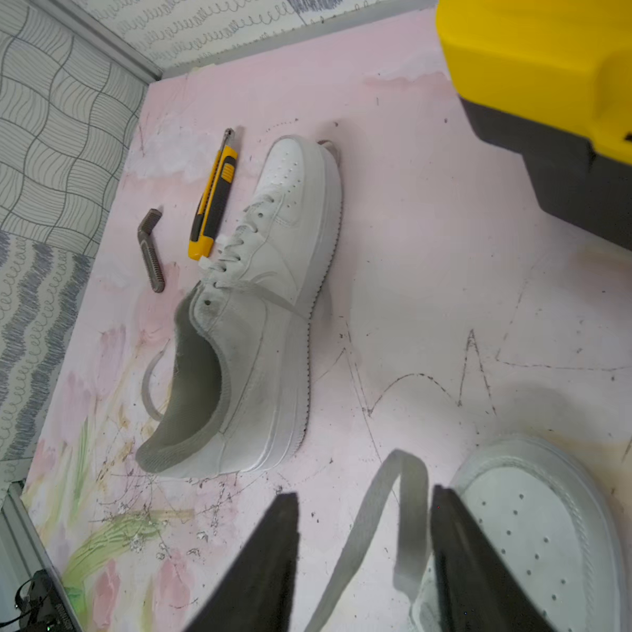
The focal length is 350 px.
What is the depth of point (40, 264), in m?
0.59
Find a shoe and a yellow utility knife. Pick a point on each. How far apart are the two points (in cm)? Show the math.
Shoe: pixel (234, 417), depth ≈ 24.8 cm
Yellow utility knife: pixel (224, 169), depth ≈ 42.8 cm
Gap in the image plane ≈ 24.0 cm
Depth gap = 42.8 - 24.8 = 18.0 cm
Distance = sqrt(gap in the image plane^2 + depth gap^2) = sqrt(24.0^2 + 18.0^2) = 30.0 cm
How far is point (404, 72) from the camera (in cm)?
32.8
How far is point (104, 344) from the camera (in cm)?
53.5
